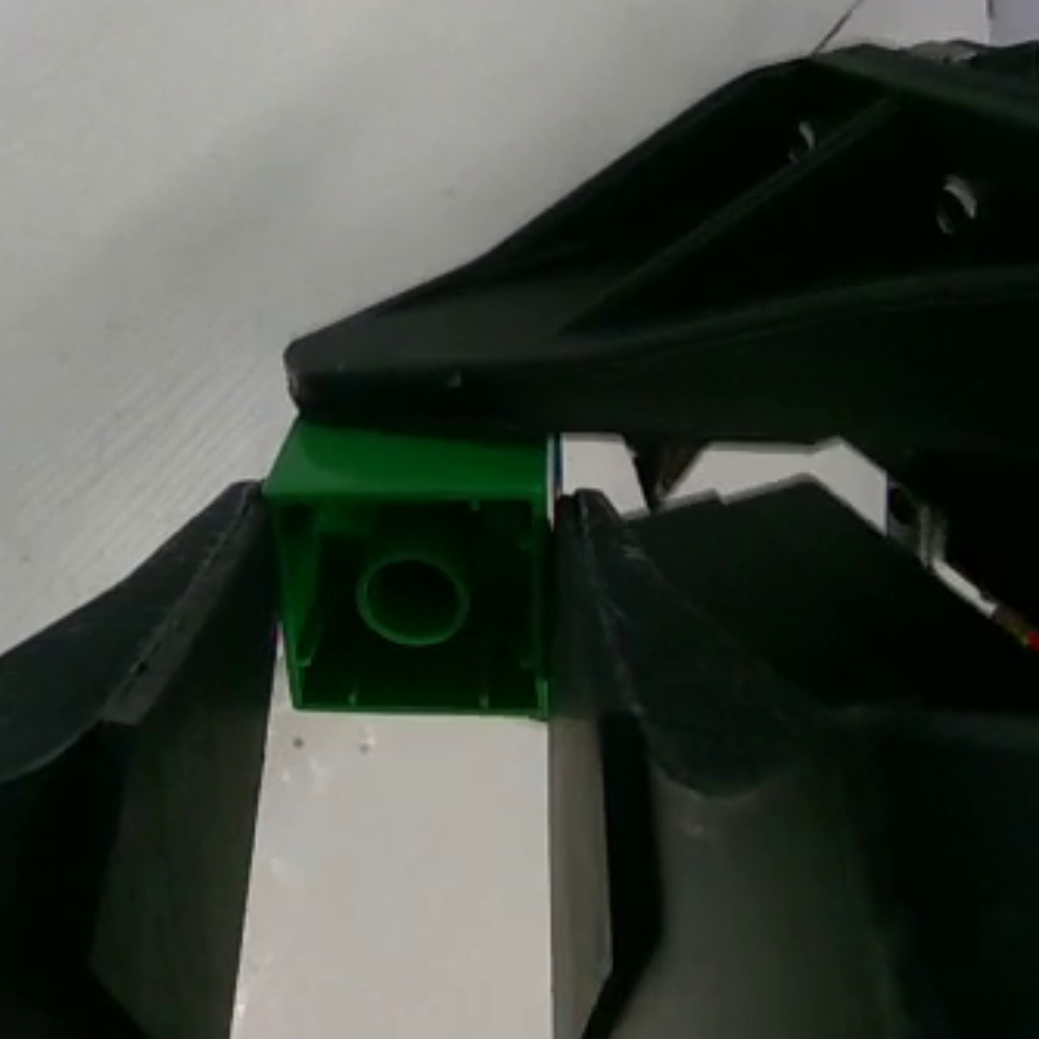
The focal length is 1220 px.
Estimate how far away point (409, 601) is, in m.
0.141
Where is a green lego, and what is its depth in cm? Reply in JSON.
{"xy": [409, 536], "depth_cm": 13.6}
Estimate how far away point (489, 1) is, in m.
0.433
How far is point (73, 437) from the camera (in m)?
0.352
